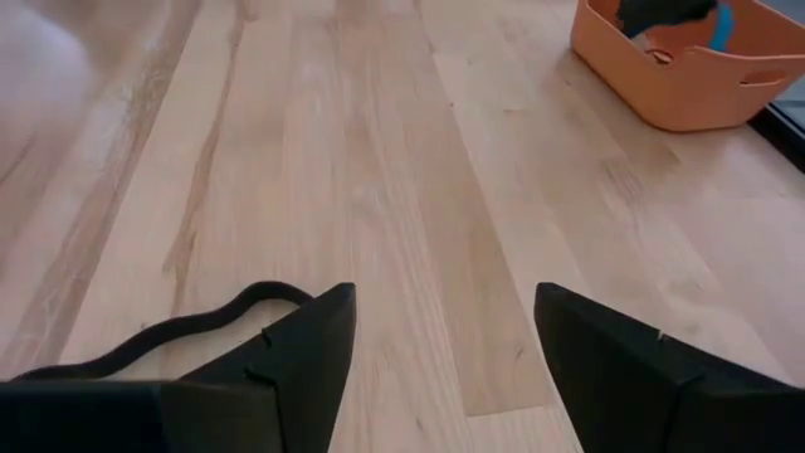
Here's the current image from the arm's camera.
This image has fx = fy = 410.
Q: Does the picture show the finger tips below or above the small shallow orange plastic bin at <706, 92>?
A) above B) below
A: B
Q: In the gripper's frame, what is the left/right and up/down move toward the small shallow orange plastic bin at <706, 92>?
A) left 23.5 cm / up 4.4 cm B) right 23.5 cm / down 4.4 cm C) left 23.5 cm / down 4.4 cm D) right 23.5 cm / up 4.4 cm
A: D
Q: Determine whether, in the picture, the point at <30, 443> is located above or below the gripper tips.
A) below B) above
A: A
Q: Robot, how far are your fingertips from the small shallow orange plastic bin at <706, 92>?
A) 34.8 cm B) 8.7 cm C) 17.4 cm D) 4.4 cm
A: A
